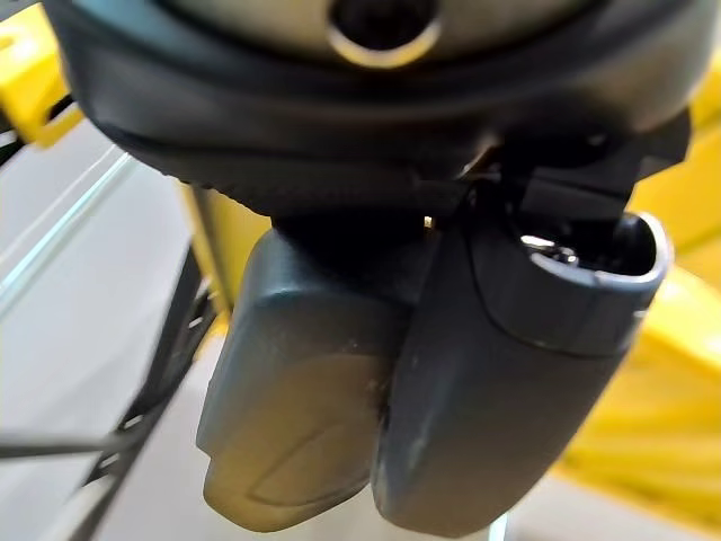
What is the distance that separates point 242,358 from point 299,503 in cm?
7.3

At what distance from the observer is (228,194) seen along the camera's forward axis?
69mm

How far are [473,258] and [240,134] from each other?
1.70 inches

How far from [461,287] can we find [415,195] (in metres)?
0.019

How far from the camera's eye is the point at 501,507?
84 mm

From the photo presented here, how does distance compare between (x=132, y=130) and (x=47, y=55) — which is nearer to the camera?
(x=132, y=130)

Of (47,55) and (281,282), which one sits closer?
(281,282)

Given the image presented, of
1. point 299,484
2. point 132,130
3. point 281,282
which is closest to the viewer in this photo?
point 132,130

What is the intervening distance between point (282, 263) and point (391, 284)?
2.6 cm

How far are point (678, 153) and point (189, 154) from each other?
81mm

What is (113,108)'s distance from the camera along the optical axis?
53mm

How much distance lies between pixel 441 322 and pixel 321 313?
0.027 m

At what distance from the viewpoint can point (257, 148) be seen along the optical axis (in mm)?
56

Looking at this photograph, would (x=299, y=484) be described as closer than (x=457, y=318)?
No

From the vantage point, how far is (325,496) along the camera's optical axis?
121mm

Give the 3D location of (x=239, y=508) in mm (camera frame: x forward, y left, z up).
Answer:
(130, 52, -85)

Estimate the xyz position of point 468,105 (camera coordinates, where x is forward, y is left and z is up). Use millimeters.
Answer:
(47, -13, 25)

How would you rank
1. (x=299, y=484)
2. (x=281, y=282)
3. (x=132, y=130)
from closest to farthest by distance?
(x=132, y=130)
(x=281, y=282)
(x=299, y=484)

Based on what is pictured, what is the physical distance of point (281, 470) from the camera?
0.370 ft

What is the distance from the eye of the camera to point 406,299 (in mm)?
75

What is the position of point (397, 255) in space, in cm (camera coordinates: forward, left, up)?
(8.0, -0.5, 0.7)

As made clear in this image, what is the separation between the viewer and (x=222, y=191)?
67mm

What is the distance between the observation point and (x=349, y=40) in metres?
0.043
